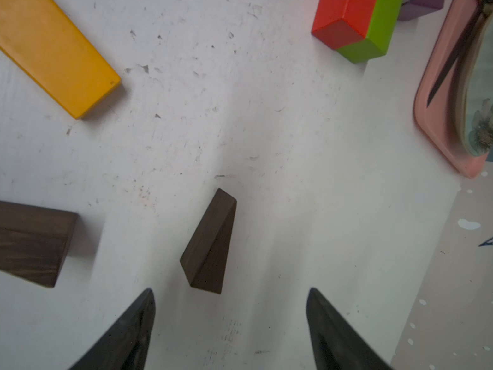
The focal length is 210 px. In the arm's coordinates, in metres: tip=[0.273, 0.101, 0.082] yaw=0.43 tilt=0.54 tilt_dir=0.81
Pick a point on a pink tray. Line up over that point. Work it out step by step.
Pink tray: pixel (434, 118)
Going straight down, the gripper lands at: (185, 227)
Offset right in the picture ≈ 0.341 m
Offset up in the picture ≈ 0.072 m
Picture right, in the arm's axes = (cos(yaw), sin(yaw)) = (cos(0.43), sin(0.43)) = (0.909, 0.417)
Picture up, in the arm's axes = (-sin(yaw), cos(yaw)) = (-0.417, 0.909)
Move = offset right × picture right + offset up × picture up = 0.341 × (0.909, 0.417) + 0.072 × (-0.417, 0.909) = (0.280, 0.208) m
Goal = tip + move = (0.273, 0.101) + (0.280, 0.208) = (0.553, 0.309) m
Distance to move = √(0.280² + 0.208²) = 0.349 m
Lined up before the move (within 0.02 m)? 0.349 ≥ 0.02, so no
